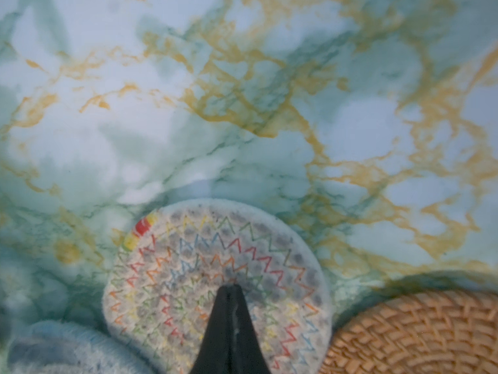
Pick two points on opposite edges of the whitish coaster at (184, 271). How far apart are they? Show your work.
Actual size ~ 10.1 cm
Opposite edges: (106, 286), (328, 286)
Apparent size = 328 - 106 = 222 px
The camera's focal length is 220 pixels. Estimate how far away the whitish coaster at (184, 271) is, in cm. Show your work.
Depth = focal length * actual size / apparent size = 220 * 10.1 / 222 = 10.0 cm
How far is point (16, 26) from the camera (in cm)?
9.2
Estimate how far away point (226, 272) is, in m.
0.093
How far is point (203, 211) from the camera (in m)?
0.090
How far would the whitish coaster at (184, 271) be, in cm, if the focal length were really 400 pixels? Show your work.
Depth = focal length * actual size / apparent size = 400 * 10.1 / 222 = 18.2 cm
